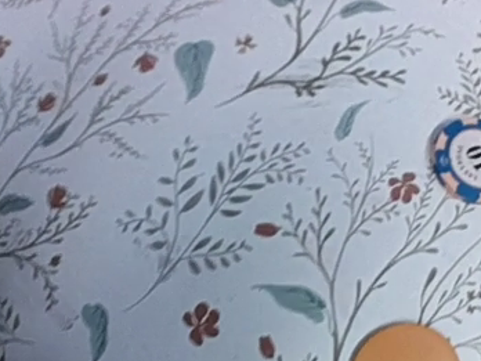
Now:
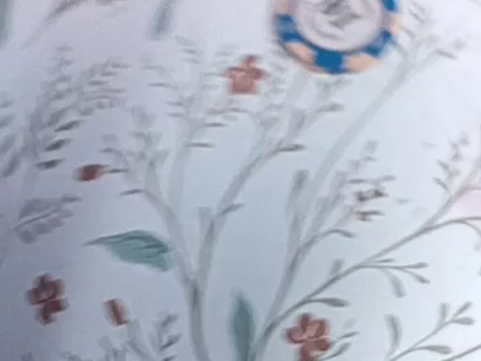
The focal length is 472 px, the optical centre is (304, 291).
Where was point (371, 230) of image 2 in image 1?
[473, 320]
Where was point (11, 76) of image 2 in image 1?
[201, 127]
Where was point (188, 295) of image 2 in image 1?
[334, 345]
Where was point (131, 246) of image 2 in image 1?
[294, 297]
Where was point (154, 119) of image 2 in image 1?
[325, 201]
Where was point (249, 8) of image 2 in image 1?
[412, 136]
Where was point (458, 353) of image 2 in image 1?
out of view
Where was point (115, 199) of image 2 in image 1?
[285, 257]
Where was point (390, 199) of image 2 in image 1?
out of view
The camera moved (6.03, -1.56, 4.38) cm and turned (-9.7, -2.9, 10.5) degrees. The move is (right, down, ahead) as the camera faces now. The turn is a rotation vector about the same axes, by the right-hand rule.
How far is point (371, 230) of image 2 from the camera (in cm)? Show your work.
Same point in image 1: (473, 320)
Lens distortion: too large to triangulate
Depth by eye ≈ 14.7 cm
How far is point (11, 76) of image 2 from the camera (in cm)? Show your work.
Same point in image 1: (201, 127)
Lens distortion: too large to triangulate
Depth by eye ≈ 14.5 cm
